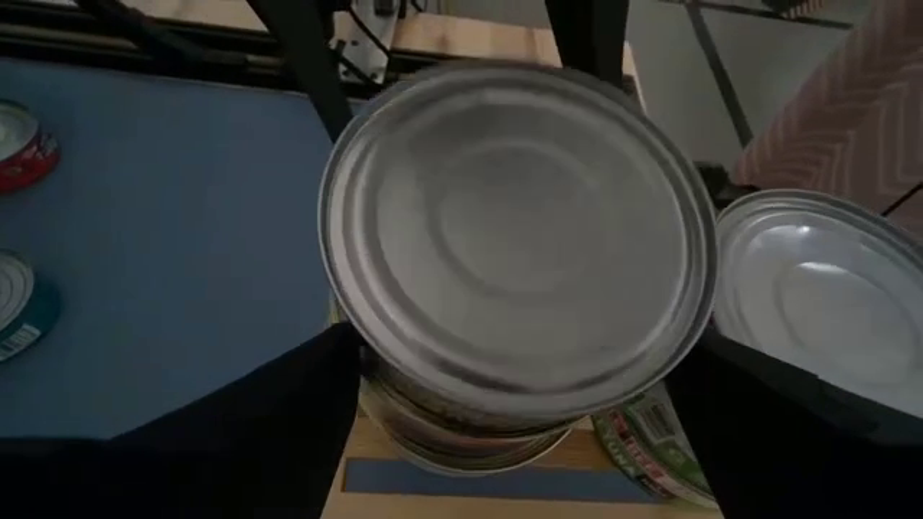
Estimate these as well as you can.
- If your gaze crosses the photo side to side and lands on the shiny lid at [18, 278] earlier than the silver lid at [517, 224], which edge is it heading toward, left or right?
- right
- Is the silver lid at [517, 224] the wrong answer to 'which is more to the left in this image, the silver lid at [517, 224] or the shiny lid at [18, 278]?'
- yes
